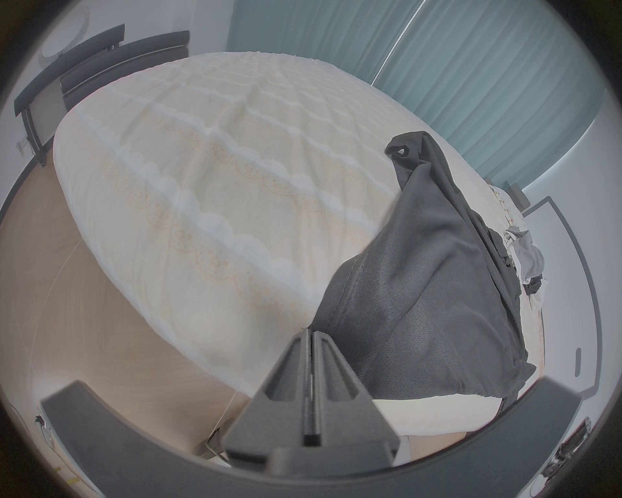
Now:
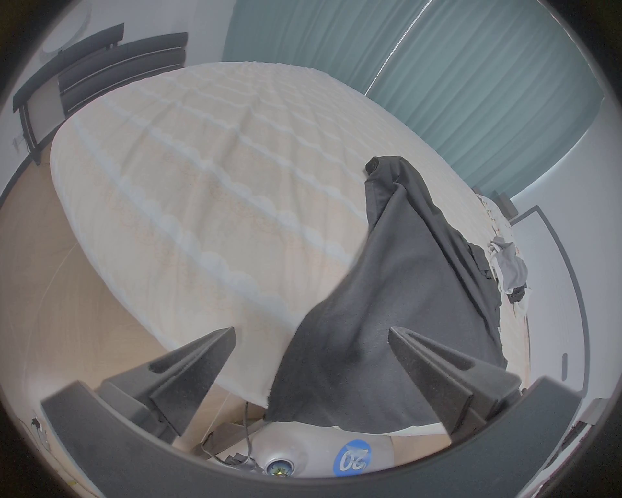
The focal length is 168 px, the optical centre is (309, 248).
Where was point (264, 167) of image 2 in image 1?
[274, 134]
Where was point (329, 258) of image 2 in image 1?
[351, 224]
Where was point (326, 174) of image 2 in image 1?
[340, 144]
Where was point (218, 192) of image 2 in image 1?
[223, 154]
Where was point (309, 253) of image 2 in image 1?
[328, 218]
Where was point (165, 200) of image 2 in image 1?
[165, 163]
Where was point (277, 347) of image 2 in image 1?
[292, 329]
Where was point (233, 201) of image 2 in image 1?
[240, 163]
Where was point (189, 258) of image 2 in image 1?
[185, 219]
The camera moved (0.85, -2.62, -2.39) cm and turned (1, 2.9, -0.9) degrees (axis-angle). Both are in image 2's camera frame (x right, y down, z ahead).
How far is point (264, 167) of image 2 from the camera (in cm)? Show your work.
Same point in image 1: (274, 134)
Lens distortion: too large to triangulate
Depth ~ 18.4 cm
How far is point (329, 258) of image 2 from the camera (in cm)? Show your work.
Same point in image 1: (351, 224)
Lens distortion: small
With the camera's turn undone = (351, 224) rotated by (-1, -2.9, 0.9) degrees = (342, 228)
Shift in y = 228 - 258 = -30 px
Pixels from centre = 228 - 248 = -20 px
Depth = (focal length * move down - pixels from centre * move ahead) / shift = (168 * (-2.62) - (-20) * (-2.39)) / (-30) = (-440.16 - 47.8) / (-30) = -487.96 / (-30) = 16.3 cm
